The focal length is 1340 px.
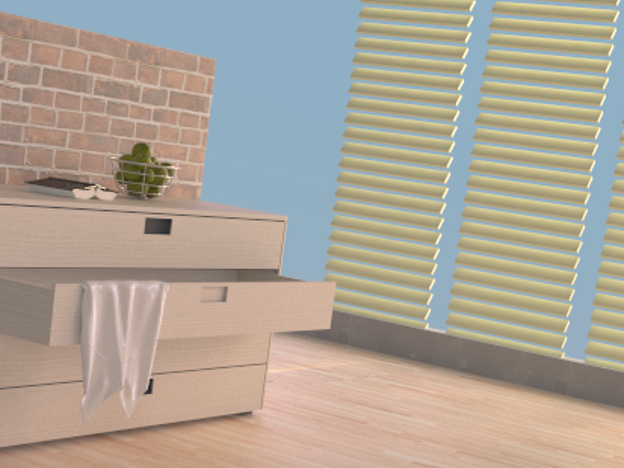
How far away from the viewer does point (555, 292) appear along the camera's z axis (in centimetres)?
532

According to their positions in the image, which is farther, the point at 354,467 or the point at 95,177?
the point at 95,177

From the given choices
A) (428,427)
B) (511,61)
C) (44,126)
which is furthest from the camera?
(511,61)

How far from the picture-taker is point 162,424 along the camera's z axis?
12.4 ft

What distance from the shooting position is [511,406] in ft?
15.8

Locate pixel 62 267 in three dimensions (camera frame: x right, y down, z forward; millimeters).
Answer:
(-604, 86, 3325)

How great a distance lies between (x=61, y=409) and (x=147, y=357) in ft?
0.93

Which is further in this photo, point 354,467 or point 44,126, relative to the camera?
point 44,126

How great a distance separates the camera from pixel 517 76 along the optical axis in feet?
17.8

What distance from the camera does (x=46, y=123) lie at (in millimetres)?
3829

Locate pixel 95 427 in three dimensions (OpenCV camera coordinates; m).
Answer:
(-0.56, 0.50, 3.48)

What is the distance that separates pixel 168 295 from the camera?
131 inches

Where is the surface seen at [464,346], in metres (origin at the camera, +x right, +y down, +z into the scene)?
(0.63, 0.46, 5.50)

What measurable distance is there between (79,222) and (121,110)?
80 cm

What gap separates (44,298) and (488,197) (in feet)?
9.29

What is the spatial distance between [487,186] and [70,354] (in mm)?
2550

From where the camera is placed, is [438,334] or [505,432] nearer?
[505,432]

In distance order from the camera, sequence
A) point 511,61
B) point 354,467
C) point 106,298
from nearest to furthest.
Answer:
1. point 106,298
2. point 354,467
3. point 511,61

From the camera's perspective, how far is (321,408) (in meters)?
4.32

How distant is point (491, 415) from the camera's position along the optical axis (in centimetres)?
457

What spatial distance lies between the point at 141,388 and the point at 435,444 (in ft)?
3.53

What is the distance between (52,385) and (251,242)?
0.82 m

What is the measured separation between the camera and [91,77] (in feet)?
13.0
